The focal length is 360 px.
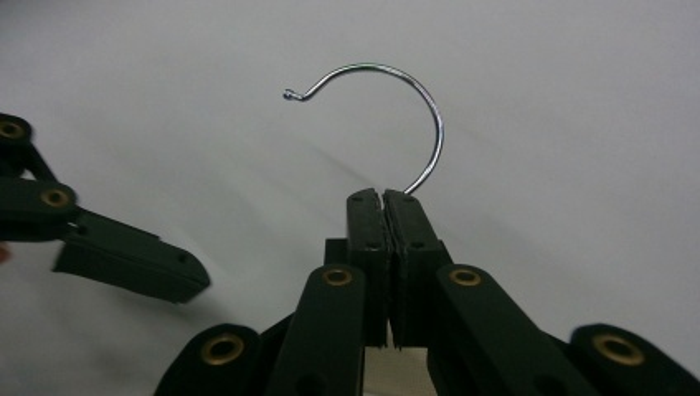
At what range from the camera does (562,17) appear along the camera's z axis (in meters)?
0.222

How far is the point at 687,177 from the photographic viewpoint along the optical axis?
172mm

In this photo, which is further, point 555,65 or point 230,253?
point 555,65

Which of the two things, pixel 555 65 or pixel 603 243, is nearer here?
pixel 603 243

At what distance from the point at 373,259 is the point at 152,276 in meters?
0.071

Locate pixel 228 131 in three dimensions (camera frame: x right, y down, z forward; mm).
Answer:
(-61, -34, 182)

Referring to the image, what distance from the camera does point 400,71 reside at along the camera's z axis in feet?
0.654

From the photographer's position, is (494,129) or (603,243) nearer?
(603,243)

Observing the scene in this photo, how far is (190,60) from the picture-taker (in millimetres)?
204

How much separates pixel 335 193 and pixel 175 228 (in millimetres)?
73

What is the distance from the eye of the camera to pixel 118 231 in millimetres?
101

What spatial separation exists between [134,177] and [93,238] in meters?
0.086

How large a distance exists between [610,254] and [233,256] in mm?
163

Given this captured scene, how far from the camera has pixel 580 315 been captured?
0.143 metres

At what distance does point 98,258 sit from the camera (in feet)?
0.312

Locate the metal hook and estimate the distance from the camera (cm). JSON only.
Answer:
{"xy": [439, 122], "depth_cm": 18.6}

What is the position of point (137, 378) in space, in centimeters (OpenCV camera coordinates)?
(-7.9, 6.7, 13.2)

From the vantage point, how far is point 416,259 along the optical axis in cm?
7.3
